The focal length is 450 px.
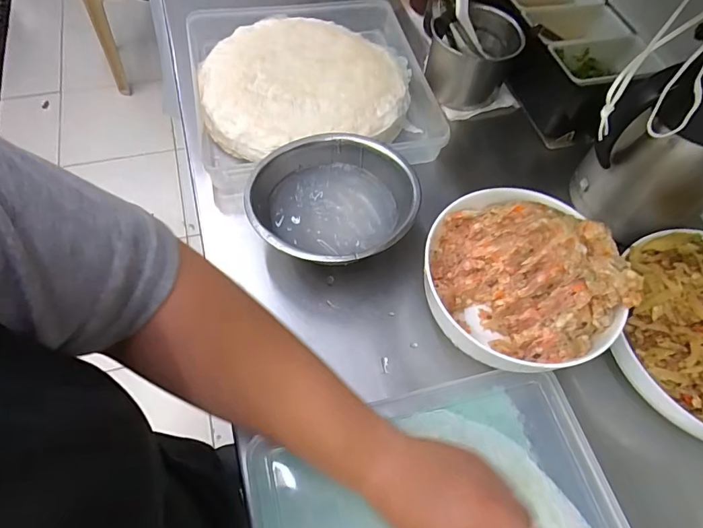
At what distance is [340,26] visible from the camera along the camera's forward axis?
2.175 ft

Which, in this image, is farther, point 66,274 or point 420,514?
point 420,514

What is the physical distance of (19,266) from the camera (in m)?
0.196

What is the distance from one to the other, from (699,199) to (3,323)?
580mm

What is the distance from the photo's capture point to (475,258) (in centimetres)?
45.9

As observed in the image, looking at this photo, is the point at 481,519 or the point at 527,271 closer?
the point at 481,519

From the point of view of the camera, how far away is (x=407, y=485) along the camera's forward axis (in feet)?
1.002

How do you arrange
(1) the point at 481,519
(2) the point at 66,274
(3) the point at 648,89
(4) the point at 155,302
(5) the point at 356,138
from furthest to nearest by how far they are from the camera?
1. (5) the point at 356,138
2. (3) the point at 648,89
3. (1) the point at 481,519
4. (4) the point at 155,302
5. (2) the point at 66,274

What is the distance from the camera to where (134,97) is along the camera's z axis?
5.925ft

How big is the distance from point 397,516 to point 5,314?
25.9 centimetres

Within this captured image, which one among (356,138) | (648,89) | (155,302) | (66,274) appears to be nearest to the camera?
(66,274)

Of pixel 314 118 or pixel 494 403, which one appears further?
pixel 314 118

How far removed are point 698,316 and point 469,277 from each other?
203 millimetres

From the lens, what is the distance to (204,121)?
0.556 meters

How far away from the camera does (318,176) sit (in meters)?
0.512

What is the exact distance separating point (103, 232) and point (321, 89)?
15.90 inches

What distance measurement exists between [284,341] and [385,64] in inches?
17.62

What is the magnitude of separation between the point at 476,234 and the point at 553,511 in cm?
25.7

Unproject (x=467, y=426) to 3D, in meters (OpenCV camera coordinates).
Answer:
(0.107, 0.149, 0.408)

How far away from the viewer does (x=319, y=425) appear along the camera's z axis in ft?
0.996

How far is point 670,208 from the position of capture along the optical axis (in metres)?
0.470

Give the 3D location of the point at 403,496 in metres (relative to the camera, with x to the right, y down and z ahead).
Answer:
(0.036, 0.158, 0.304)

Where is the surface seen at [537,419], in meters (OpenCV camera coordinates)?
(0.175, 0.146, 0.419)
